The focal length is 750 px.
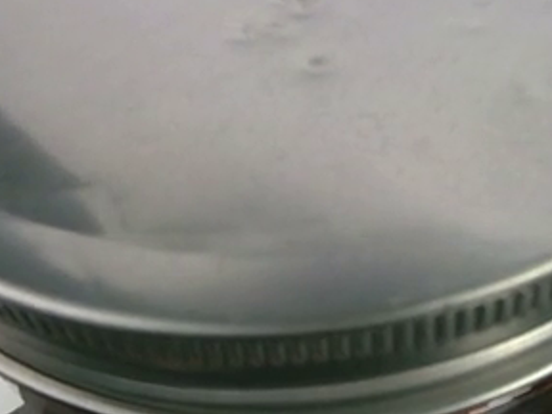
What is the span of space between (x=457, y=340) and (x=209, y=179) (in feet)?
0.063

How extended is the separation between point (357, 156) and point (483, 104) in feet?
0.033

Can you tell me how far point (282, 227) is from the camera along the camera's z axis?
48mm

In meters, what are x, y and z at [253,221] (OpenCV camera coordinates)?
(-0.001, 0.001, 0.048)

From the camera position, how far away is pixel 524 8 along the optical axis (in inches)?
2.33

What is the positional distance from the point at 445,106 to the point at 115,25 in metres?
0.027

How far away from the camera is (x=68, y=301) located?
0.150ft

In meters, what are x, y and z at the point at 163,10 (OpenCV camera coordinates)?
(-0.009, -0.016, 0.063)

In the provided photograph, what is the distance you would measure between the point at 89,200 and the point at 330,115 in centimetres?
1.7

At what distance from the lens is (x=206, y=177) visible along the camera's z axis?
5.1 centimetres

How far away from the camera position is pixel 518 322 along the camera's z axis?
0.154ft

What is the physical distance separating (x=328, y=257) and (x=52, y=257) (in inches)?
0.67

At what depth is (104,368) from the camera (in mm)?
50

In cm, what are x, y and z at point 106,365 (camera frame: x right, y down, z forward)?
(-1.1, 1.0, 4.9)

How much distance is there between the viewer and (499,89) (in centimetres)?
5.4

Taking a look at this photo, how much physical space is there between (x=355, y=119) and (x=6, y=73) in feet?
0.087

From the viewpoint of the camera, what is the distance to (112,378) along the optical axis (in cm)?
5.0

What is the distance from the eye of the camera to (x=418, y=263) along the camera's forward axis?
0.045m
